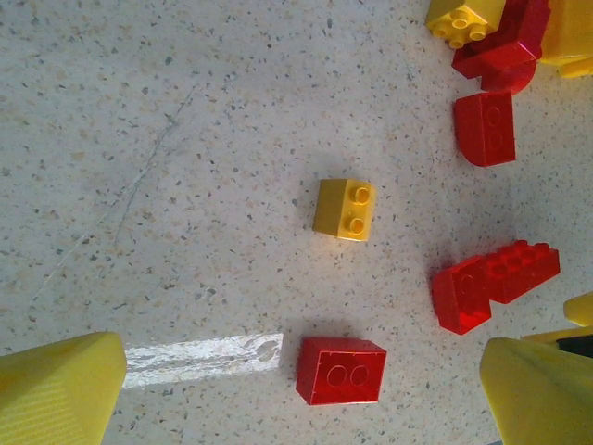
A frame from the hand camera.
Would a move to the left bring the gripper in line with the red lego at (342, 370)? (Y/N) N
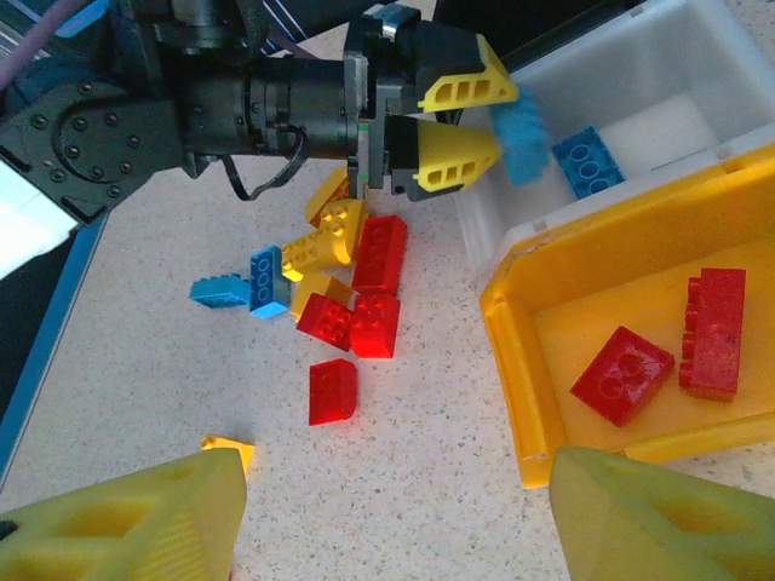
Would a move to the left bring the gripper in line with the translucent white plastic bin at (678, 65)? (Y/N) N
